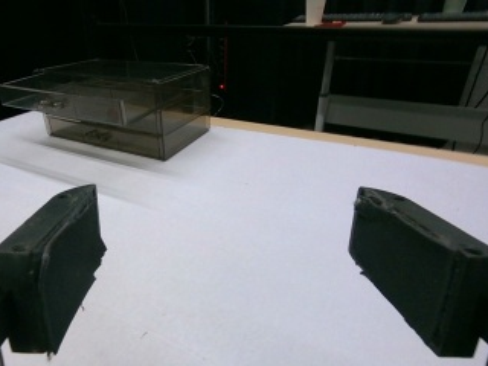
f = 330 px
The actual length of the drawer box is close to 0.290 metres.
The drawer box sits 0.366 metres from the camera.
